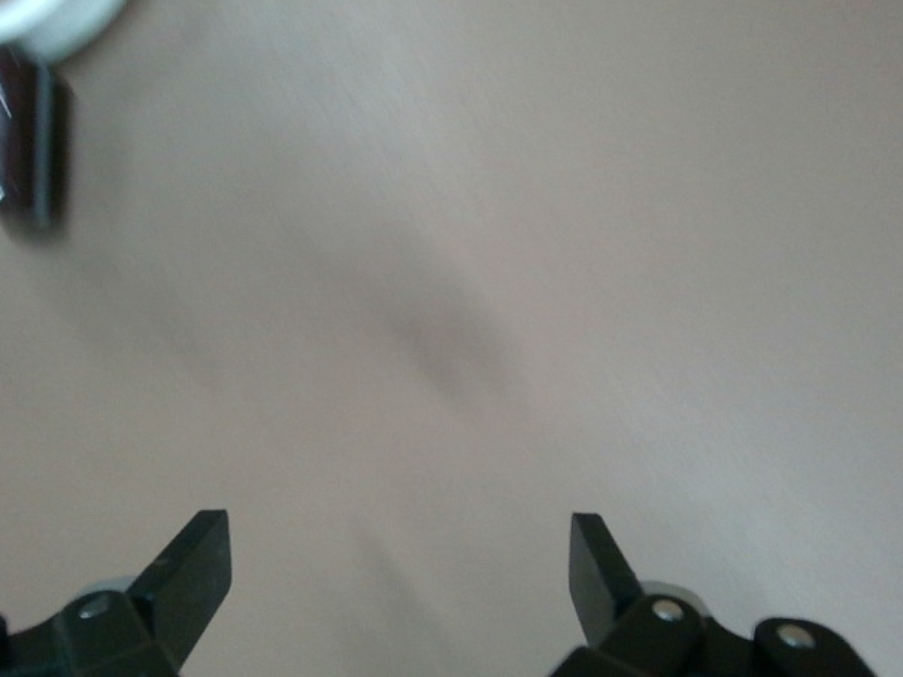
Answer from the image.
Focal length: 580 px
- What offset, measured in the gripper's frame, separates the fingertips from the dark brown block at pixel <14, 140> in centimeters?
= left by 15.2; up by 12.8; forward by 6.7
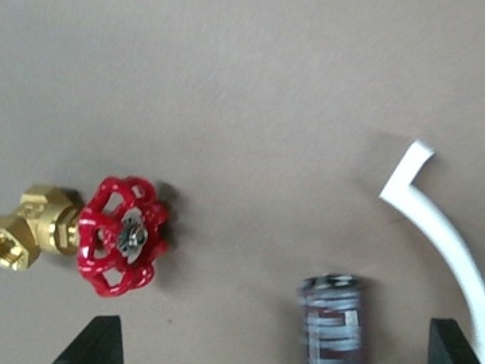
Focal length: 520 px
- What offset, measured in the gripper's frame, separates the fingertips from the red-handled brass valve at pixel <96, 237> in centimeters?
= left by 7.4; up by 2.4; forward by 4.4
